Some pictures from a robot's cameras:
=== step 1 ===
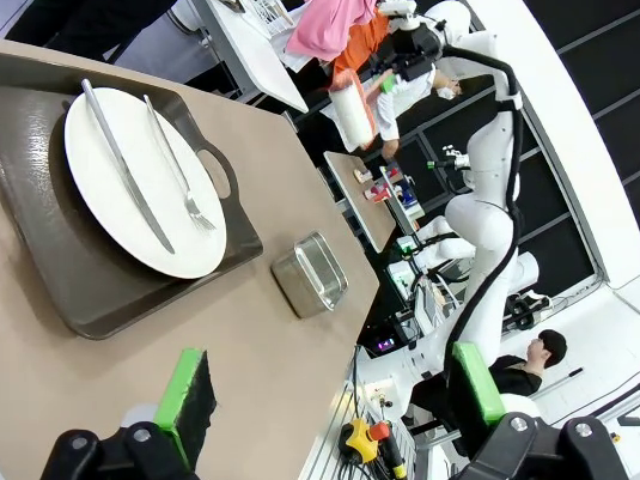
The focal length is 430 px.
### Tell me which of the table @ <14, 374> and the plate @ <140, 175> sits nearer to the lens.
The table

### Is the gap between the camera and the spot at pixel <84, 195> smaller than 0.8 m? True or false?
True

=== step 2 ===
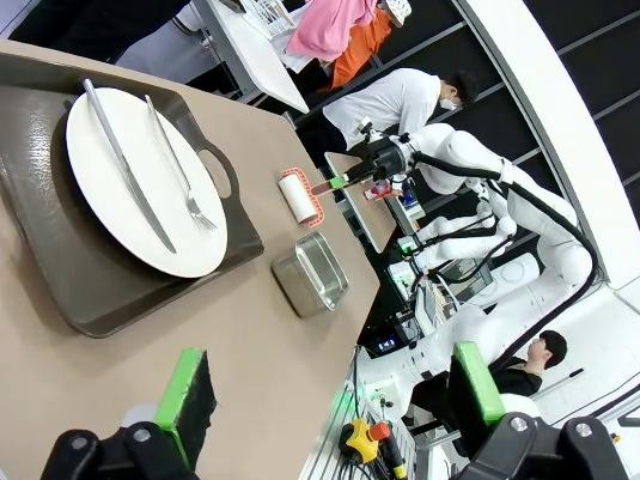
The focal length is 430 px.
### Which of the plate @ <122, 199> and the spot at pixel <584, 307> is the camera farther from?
The spot at pixel <584, 307>

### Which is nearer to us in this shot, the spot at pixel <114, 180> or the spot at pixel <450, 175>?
The spot at pixel <114, 180>

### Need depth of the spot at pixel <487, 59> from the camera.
About 4.539 m

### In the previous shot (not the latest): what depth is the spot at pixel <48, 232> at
About 0.324 m

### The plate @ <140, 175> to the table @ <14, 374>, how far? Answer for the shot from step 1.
About 0.284 m

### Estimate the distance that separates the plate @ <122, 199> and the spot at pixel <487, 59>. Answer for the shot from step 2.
About 5.093 m

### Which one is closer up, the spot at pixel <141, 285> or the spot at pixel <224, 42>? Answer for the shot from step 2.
The spot at pixel <141, 285>

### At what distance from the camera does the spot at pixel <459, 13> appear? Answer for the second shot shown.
About 4.466 m

